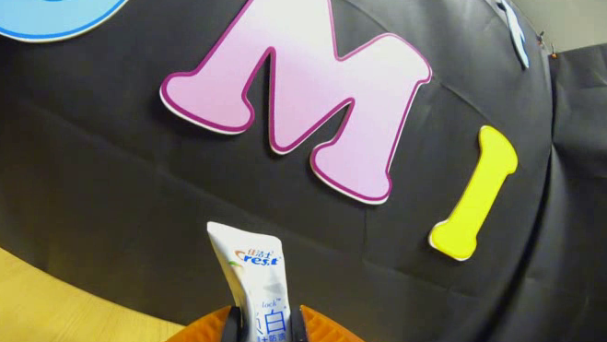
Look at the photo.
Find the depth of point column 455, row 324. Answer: 577 millimetres
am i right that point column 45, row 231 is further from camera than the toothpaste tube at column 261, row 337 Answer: yep
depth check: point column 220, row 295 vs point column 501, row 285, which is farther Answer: point column 501, row 285
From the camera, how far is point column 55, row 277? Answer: 287 millimetres
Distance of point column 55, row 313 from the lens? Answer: 223 millimetres
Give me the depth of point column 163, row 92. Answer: 297 millimetres
